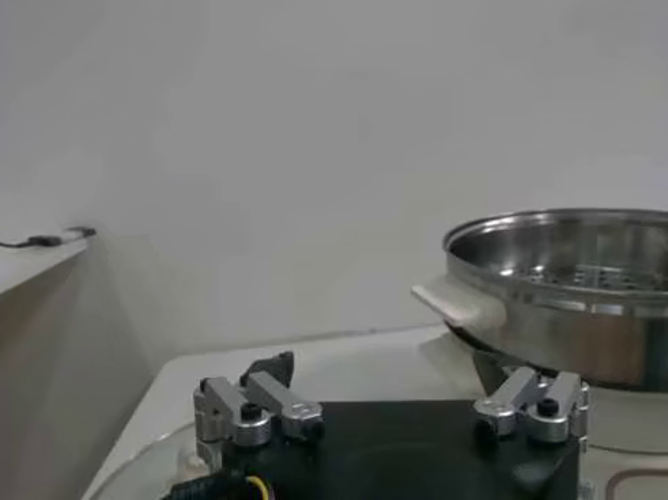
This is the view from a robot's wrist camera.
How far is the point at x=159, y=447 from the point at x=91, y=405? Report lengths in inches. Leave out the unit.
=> 13.2
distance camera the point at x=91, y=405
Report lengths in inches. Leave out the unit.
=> 30.2
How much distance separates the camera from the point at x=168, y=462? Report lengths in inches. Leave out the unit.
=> 19.1
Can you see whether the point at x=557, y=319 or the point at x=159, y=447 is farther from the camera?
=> point at x=159, y=447
